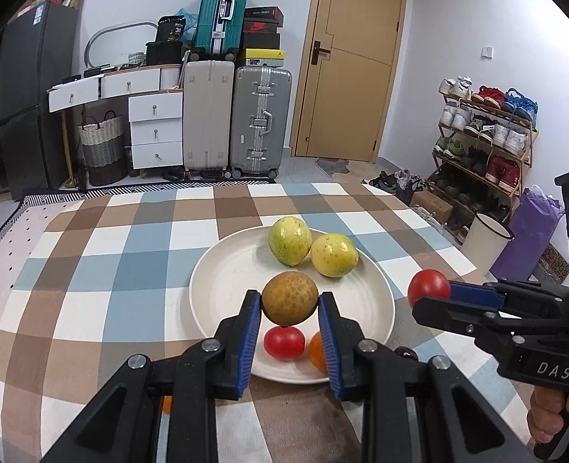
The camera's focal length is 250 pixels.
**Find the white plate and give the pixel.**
215,271

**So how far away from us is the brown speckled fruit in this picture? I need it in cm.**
11.1

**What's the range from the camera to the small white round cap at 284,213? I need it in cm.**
not in this picture

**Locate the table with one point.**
94,271

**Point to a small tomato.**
284,342

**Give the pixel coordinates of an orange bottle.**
orange bottle not found

